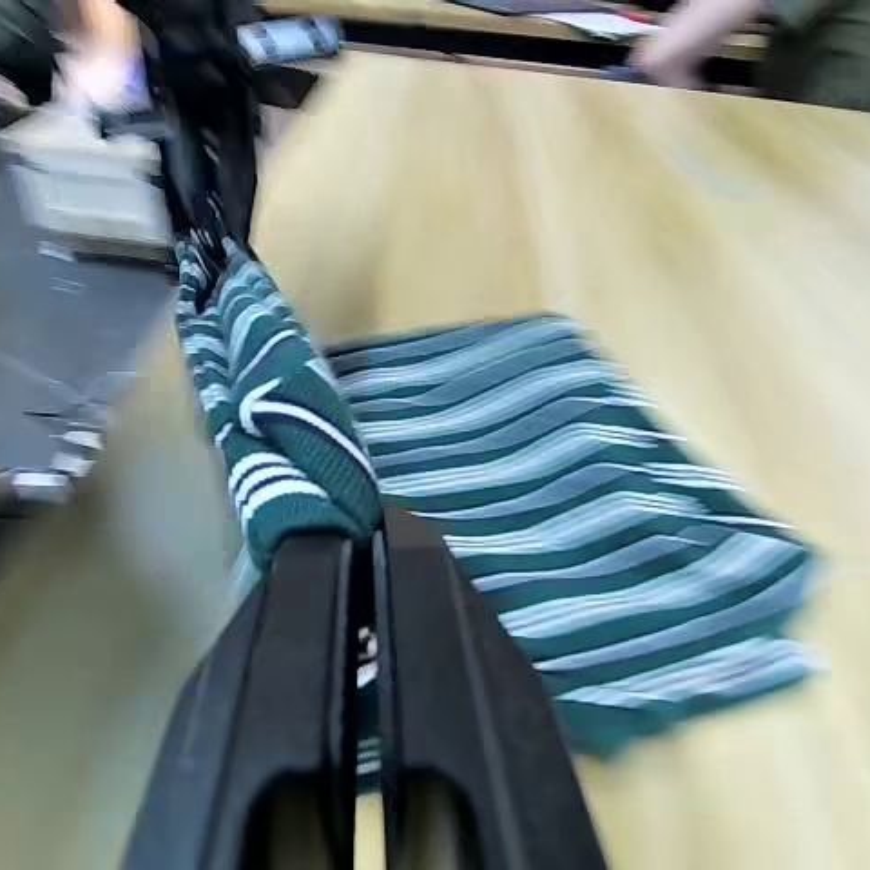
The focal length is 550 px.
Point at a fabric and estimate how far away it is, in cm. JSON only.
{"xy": [640, 584], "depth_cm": 20.0}
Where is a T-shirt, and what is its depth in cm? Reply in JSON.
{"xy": [865, 55], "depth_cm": 85.1}
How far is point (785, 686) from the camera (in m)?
0.181
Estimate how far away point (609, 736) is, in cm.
16.9
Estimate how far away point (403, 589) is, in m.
0.070
